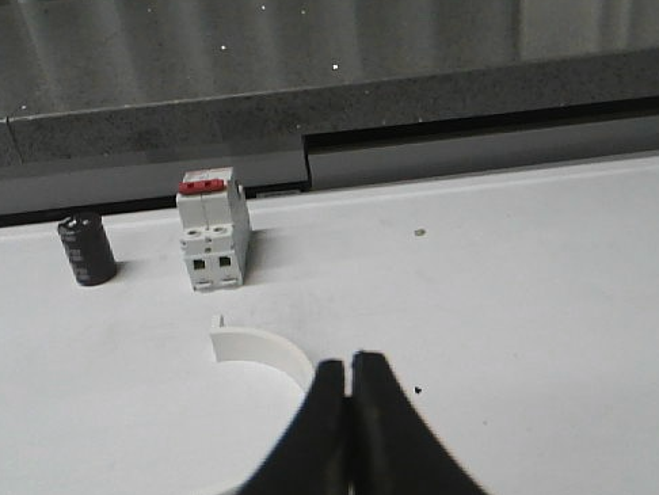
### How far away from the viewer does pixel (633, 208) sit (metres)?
0.500 m

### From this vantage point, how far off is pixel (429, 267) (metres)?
0.466 m

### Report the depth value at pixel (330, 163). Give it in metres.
0.583 m

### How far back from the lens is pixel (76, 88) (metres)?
0.595 m

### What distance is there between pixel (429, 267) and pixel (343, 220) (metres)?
0.100 m

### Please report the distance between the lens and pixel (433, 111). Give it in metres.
0.537 m

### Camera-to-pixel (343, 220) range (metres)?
0.538 m

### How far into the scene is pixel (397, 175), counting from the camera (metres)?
0.590 m

